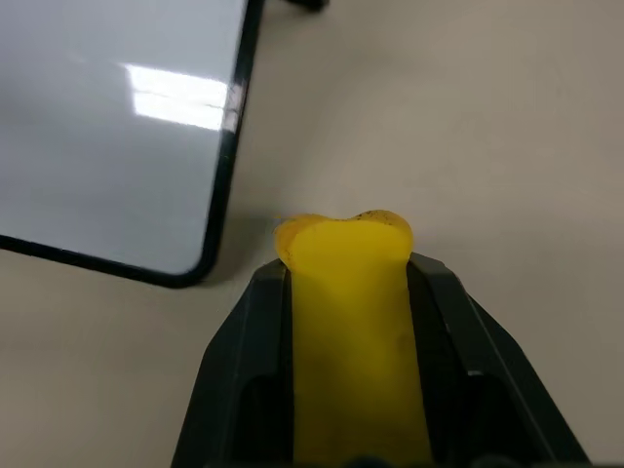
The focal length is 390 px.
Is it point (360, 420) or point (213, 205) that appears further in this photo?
point (213, 205)

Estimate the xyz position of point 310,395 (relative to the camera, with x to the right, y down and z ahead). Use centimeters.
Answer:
(0.1, 3.3, 7.8)

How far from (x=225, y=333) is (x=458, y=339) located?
0.134 feet

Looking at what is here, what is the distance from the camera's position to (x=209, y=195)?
0.110 meters

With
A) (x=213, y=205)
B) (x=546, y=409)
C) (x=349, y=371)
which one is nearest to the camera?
(x=546, y=409)

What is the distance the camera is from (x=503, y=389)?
2.38 inches

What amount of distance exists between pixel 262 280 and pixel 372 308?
25 millimetres

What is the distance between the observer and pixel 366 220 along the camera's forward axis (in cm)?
9.3

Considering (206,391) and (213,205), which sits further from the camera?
(213,205)

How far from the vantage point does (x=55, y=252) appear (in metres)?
0.117

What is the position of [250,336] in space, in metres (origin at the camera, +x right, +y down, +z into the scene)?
(-0.010, 0.018, 0.066)

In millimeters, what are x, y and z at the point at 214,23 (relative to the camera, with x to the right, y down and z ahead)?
(-25, -56, 101)

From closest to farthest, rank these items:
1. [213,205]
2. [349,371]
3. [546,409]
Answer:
[546,409]
[349,371]
[213,205]

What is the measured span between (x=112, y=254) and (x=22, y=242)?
29mm

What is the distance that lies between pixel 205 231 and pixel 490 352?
80 millimetres

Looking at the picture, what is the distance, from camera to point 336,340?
0.083m

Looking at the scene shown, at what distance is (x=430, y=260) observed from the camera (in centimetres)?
9.3

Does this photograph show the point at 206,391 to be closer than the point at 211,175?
Yes

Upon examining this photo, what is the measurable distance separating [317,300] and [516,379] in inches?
1.56

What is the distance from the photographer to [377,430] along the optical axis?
78 millimetres

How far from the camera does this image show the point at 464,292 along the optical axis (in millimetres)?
78

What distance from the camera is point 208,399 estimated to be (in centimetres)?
6.0
